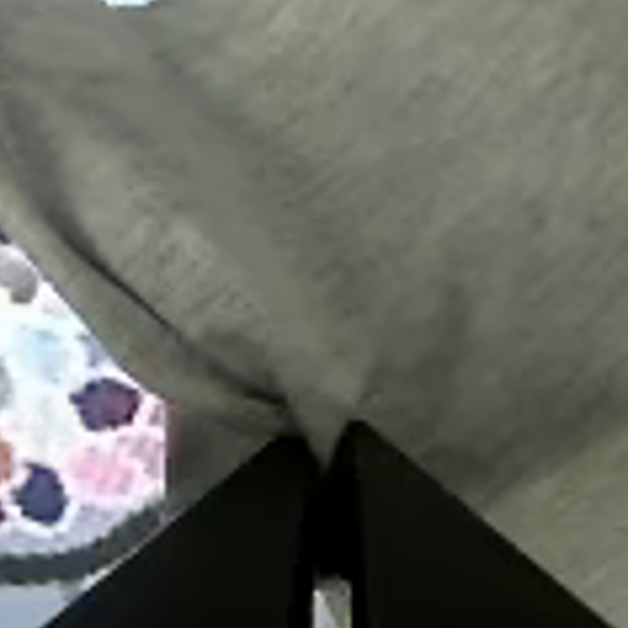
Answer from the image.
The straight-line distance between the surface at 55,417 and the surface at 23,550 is 3 centimetres.
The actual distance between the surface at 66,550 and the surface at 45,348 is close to 5 centimetres.
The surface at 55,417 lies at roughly 26 centimetres from the camera.
